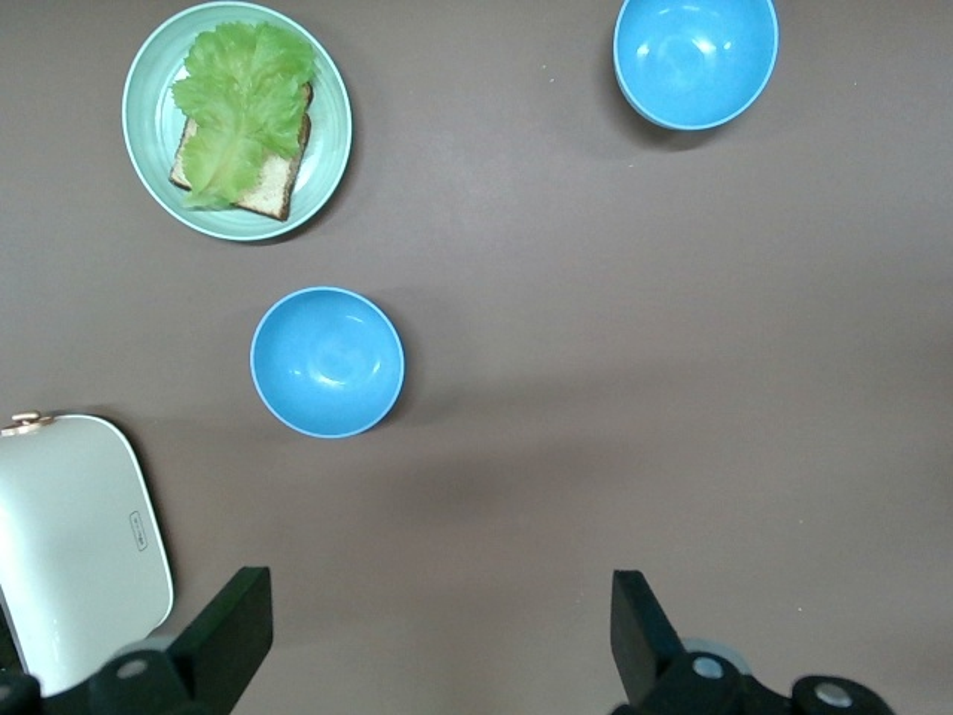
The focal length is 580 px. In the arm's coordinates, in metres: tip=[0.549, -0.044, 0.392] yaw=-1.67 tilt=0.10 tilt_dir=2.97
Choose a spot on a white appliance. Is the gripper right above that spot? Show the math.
White appliance: at (75, 566)
Spot straight below the gripper: (473, 352)
Error right in the image: about -0.321 m
Error up in the image: about -0.148 m
Image right, in the arm's axes = (cos(yaw), sin(yaw)) = (cos(-1.67), sin(-1.67)) = (-0.099, -0.995)
Image up, in the arm's axes = (-sin(yaw), cos(yaw)) = (0.995, -0.099)
Move = error right * image right + error up * image up = -0.321 * (-0.099, -0.995) + (-0.148) * (0.995, -0.099) = (-0.115, 0.334) m
Goal = tip + move = (0.549, -0.044) + (-0.115, 0.334) = (0.434, 0.290) m
Length of the move = sqrt((-0.115)^2 + 0.334^2) = 0.353 m
Lined up (within 0.02 m)? 0.353 >= 0.02, so no
